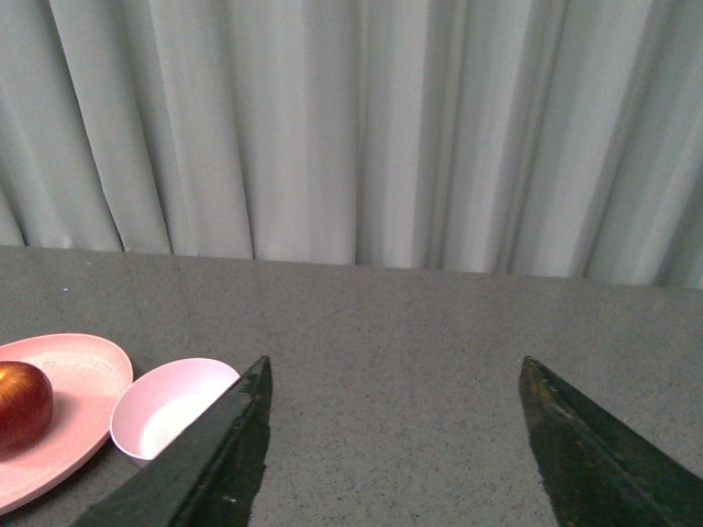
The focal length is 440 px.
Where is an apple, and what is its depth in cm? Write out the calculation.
Position in the image: (25, 384)
Endpoints: (26, 363), (26, 446)
Size in the image = 446 - 363 = 83 px
Actual size ≈ 7.6 cm
Depth = focal length × actual size / size in the image = 440 × 7.6 / 83 = 40.3 cm
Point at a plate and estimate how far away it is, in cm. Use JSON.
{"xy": [86, 368], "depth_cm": 49.6}
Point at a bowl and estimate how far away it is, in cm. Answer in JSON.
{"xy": [169, 395], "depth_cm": 44.5}
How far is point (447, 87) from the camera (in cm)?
60.2
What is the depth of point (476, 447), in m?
0.413
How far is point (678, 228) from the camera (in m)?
0.640
